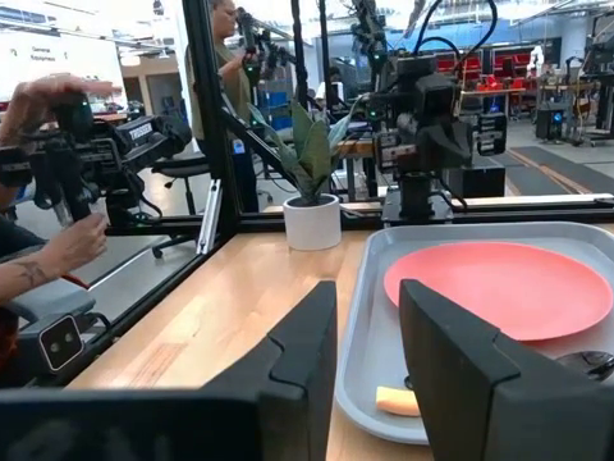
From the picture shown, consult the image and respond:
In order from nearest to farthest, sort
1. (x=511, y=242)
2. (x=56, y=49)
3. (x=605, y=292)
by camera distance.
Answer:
1. (x=605, y=292)
2. (x=511, y=242)
3. (x=56, y=49)

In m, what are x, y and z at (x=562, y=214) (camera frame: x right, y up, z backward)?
(0.441, 0.027, -0.683)

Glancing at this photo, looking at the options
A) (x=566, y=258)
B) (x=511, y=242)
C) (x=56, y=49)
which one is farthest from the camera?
(x=56, y=49)

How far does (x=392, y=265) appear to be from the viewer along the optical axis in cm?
56.9

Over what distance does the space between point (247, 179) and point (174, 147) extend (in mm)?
302

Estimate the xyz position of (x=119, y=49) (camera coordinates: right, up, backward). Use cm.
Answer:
(-200.2, 194.3, -456.6)

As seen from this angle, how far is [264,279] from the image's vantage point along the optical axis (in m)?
0.608

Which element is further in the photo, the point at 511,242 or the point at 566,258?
the point at 511,242

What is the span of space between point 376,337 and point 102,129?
26.91 inches

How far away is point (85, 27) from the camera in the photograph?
4.377m

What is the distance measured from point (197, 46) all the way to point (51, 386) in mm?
558

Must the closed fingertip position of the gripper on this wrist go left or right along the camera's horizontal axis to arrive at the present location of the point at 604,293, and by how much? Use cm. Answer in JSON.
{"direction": "right", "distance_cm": 31.0}

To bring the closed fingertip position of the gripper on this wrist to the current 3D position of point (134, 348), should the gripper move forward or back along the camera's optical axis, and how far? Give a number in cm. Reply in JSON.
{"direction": "forward", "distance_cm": 36.4}

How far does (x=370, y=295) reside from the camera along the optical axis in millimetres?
518

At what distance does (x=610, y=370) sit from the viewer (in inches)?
12.87

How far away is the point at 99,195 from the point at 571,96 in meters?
5.427

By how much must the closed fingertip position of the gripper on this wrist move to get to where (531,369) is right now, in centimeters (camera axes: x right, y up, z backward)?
(1.6, -0.2, 4.7)

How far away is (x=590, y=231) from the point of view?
1.938ft

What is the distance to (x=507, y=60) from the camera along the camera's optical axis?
4666mm

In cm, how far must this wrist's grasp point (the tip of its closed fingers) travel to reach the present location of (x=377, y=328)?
36.5

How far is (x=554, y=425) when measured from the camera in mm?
45

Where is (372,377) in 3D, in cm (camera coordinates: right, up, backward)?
(6.2, -13.7, -38.2)

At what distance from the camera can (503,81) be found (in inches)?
186.24

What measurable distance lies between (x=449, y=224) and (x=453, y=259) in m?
0.106

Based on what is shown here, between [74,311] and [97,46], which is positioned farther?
[97,46]

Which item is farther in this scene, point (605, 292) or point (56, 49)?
point (56, 49)

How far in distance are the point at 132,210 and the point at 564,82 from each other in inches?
209.82
